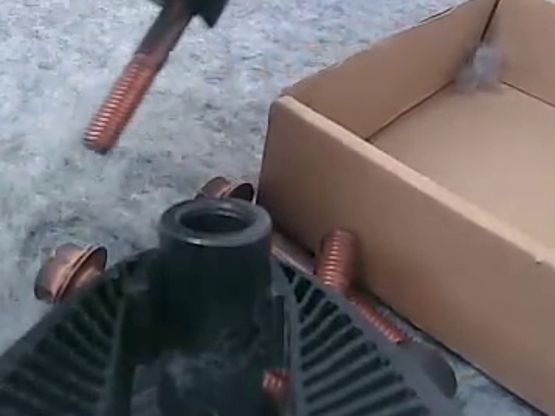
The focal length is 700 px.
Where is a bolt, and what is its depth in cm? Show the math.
Location: (73, 266)
Edges: (35, 289), (103, 246)
Size in the image = sqrt((103 - 35)^2 + (289 - 246)^2) = 80 px
Real size: about 1.8 cm
Depth = focal length * real size / size in the image = 700 * 1.8 / 80 = 15.8 cm
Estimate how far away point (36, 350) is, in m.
0.088
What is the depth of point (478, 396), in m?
0.170
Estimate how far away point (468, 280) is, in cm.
16.6
